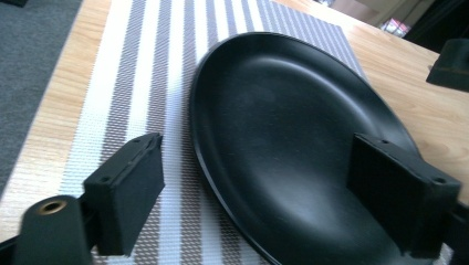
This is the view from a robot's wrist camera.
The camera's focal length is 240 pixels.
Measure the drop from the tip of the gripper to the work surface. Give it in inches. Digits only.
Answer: 2.1
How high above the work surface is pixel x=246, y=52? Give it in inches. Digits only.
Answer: 0.8
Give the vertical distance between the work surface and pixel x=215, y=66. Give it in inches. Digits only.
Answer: 0.9
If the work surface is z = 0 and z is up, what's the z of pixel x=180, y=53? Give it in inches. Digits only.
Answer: 0.0
